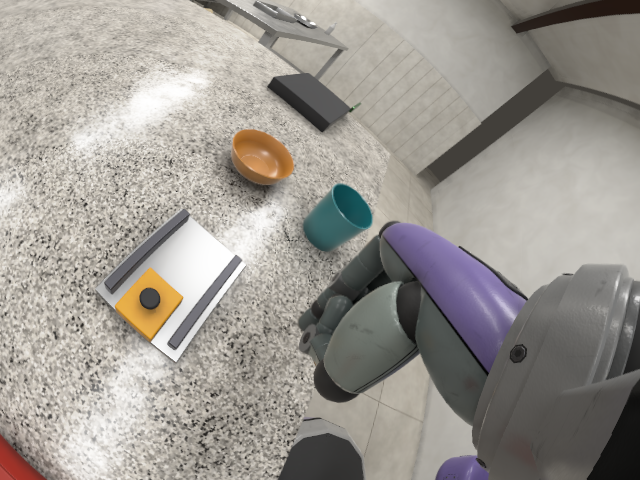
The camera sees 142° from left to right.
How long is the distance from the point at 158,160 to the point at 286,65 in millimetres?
788

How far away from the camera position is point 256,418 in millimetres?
241

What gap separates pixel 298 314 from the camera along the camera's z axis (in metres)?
0.355

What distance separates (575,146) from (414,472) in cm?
351.7

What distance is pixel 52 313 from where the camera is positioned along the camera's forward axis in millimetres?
153

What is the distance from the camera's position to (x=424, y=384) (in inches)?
68.40

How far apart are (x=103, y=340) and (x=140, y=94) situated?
17.09 inches

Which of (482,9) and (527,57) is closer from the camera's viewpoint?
(482,9)

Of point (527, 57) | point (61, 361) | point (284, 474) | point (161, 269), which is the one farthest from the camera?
point (527, 57)

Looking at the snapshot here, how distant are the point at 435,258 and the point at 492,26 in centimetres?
457.0

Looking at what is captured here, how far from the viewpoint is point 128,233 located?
0.253 meters

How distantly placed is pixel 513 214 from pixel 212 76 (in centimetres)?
287.7

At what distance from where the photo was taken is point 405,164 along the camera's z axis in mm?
4110

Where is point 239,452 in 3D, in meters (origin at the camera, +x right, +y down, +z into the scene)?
(-0.089, 0.234, 0.206)

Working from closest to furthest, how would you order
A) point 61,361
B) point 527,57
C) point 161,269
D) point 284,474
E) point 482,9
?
point 61,361 → point 161,269 → point 284,474 → point 482,9 → point 527,57

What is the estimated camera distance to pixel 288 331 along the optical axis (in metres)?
0.331

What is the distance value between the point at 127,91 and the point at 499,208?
3.233 metres

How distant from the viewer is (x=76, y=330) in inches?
6.52

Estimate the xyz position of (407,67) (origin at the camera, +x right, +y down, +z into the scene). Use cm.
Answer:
(131.7, -259.7, 311.9)

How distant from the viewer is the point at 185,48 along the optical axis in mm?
514

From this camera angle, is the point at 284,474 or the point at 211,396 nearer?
the point at 211,396

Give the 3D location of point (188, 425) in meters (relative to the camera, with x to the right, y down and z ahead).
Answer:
(-0.136, 0.192, 0.193)

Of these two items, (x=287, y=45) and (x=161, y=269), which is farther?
(x=287, y=45)
